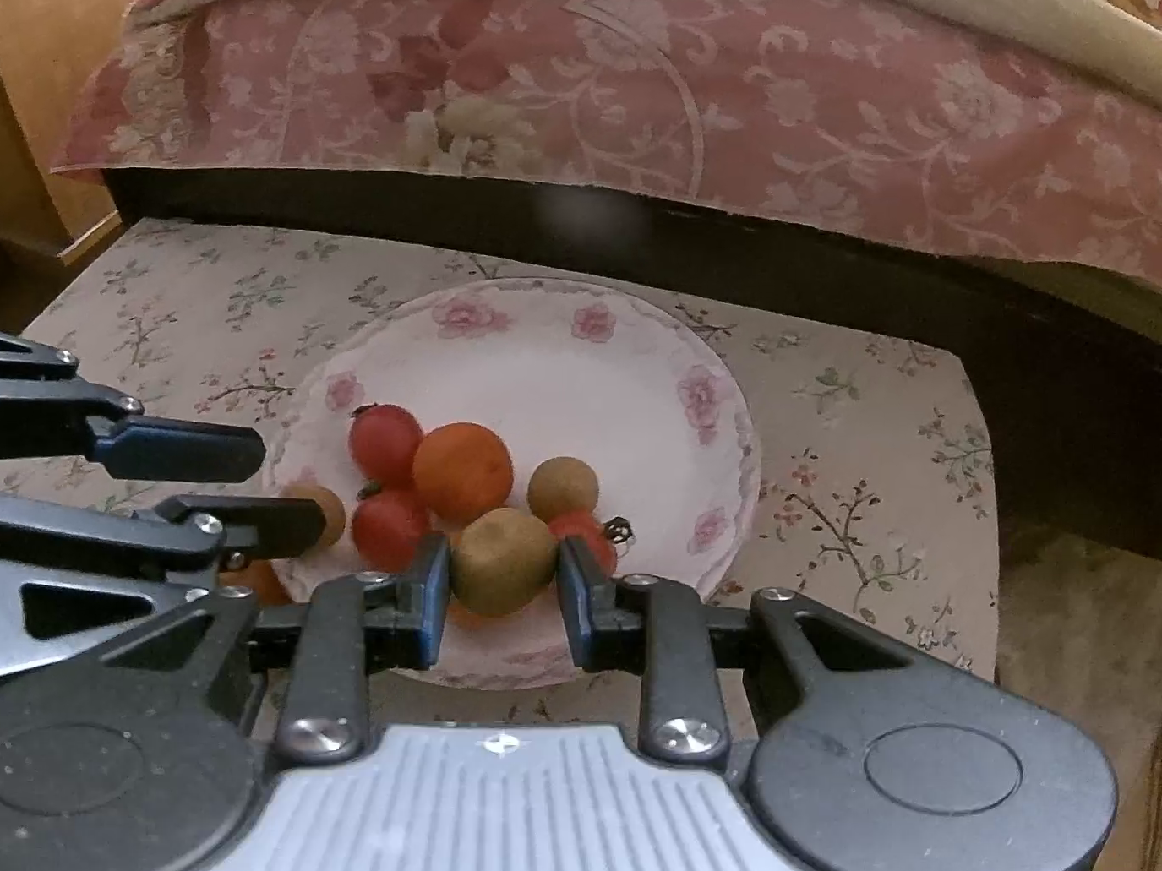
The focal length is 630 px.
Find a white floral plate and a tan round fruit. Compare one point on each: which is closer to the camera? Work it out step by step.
White floral plate: at (581, 370), depth ≈ 27.5 cm
Tan round fruit: at (562, 485), depth ≈ 21.8 cm
Compare the depths: 21.8 < 27.5
Answer: tan round fruit
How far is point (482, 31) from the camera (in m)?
0.27
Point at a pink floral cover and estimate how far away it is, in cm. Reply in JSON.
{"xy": [731, 88], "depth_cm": 24.0}
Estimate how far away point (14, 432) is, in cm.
12.5
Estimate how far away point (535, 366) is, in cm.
28.1
